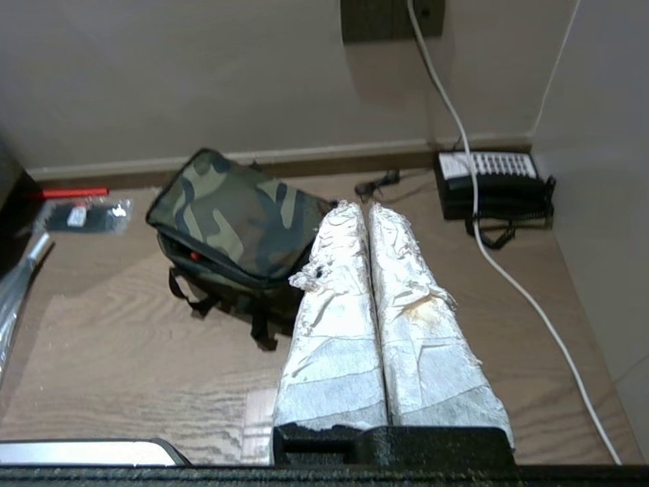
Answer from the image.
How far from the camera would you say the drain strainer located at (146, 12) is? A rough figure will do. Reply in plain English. No drain strainer in view, so I can't say.
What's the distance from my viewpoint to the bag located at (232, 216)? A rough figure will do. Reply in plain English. Looking through the camera, the bag located at (232, 216) is about 75 cm away.
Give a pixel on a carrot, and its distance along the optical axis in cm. This photo doesn't show any carrot.
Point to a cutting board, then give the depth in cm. I can't see the cutting board here.
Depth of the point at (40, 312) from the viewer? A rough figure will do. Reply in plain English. Relative to the camera, the point at (40, 312) sits at a depth of 89 cm.
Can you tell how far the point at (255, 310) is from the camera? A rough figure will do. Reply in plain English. In camera coordinates, the point at (255, 310) has a depth of 77 cm.
